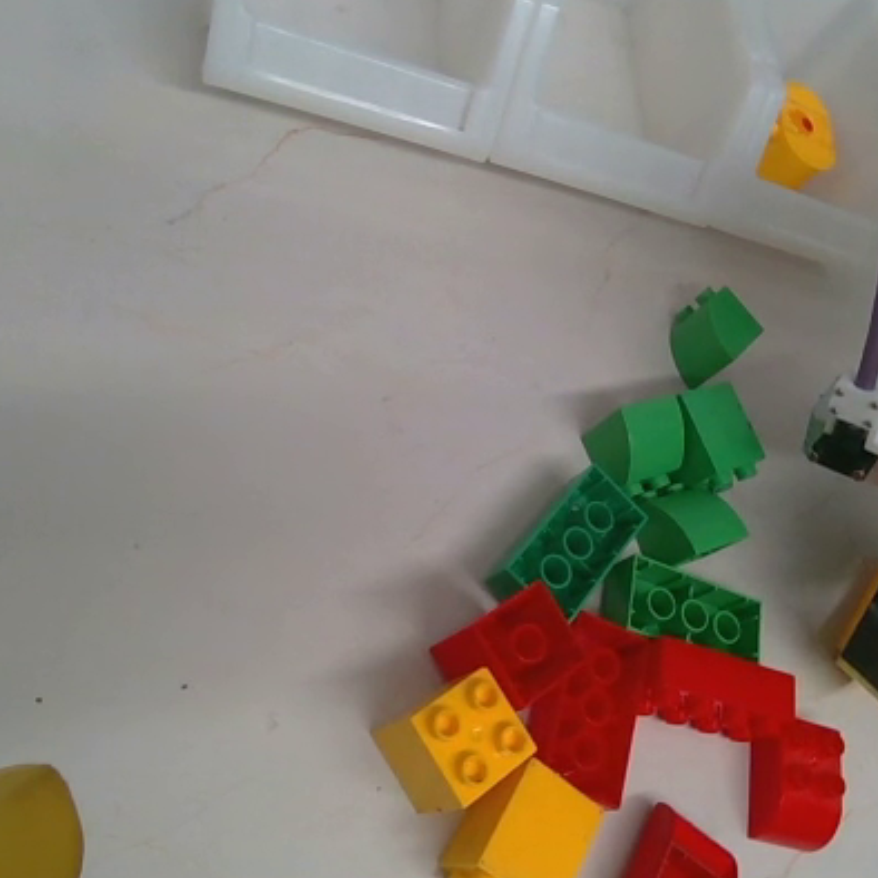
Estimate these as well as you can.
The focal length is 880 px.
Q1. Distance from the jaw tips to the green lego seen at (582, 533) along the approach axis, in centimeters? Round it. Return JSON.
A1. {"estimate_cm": 22}

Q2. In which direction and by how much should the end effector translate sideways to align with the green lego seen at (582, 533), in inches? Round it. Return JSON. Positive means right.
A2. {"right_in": 1}

